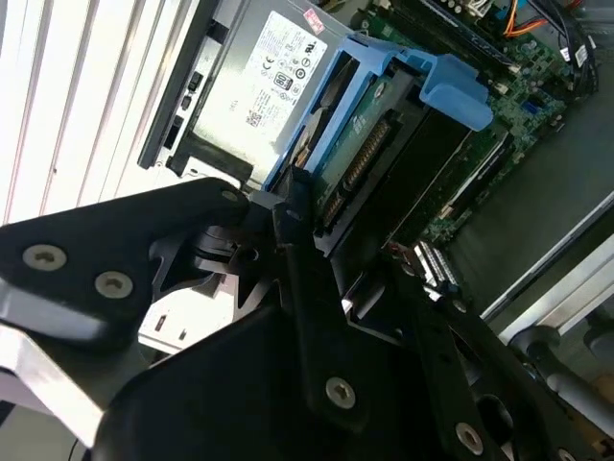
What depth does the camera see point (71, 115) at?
436 mm
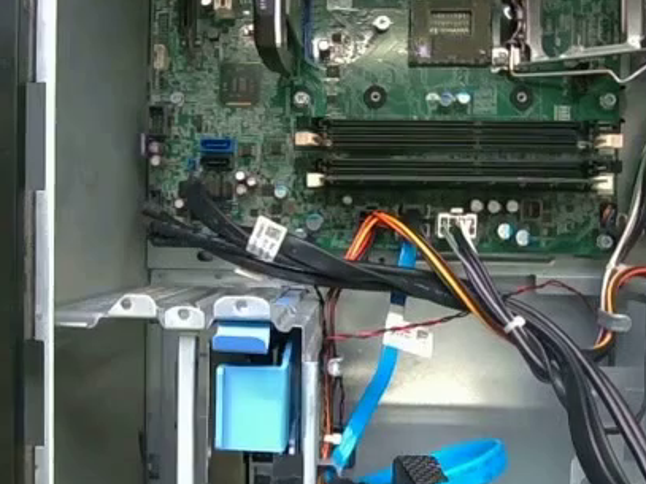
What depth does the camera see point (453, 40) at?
324 mm
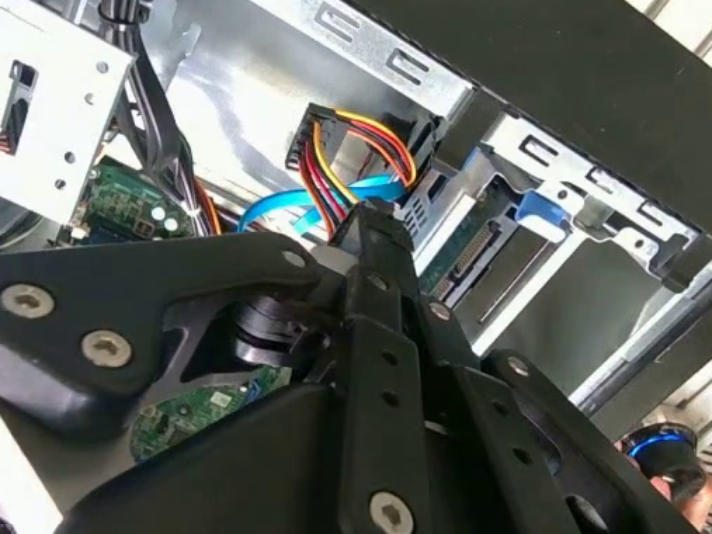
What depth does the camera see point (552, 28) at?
146 mm
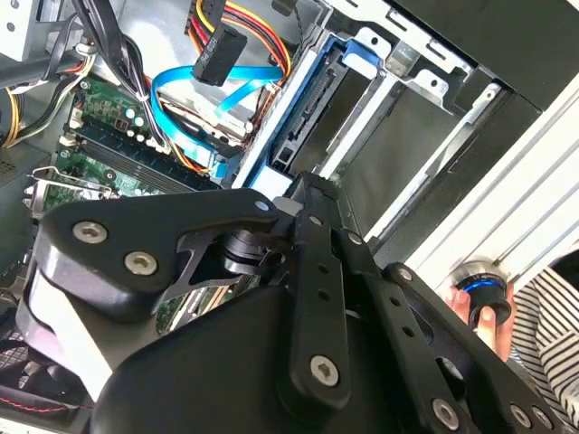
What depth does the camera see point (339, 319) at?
77 mm
